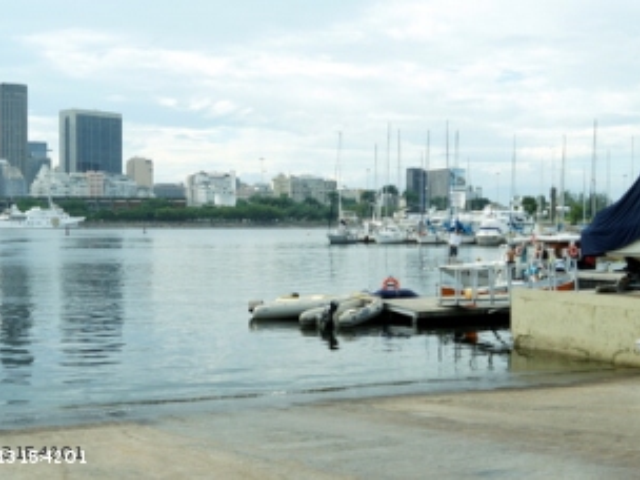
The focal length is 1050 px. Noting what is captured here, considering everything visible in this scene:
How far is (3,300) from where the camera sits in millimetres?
49428

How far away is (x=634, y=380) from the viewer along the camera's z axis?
1957 centimetres

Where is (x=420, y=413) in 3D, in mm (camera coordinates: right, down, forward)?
(1491, 2587, 15568)

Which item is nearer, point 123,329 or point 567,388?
point 567,388

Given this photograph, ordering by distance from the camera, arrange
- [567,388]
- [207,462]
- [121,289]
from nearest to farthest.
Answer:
[207,462] → [567,388] → [121,289]

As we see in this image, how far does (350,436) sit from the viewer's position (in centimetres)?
1329

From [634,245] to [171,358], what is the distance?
42.1 feet

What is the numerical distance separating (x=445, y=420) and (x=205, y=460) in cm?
406

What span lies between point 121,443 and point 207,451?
1436mm

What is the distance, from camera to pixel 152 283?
61.6 m

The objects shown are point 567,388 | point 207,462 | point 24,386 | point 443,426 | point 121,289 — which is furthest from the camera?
point 121,289

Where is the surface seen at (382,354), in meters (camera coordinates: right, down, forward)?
(1.75, 3.23, 29.46)

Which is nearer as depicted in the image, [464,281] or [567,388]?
[567,388]

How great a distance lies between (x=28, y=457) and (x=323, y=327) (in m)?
22.9

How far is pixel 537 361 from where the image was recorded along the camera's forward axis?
83.3ft

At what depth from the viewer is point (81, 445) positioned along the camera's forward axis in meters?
13.2

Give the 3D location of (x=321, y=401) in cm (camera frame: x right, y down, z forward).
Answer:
(2, 293, 1913)

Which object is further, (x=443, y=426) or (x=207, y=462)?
(x=443, y=426)

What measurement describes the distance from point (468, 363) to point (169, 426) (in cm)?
1373

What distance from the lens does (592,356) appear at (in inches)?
949

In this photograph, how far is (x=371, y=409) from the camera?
645 inches

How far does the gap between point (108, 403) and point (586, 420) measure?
35.7ft

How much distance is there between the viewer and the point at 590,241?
27.9 m
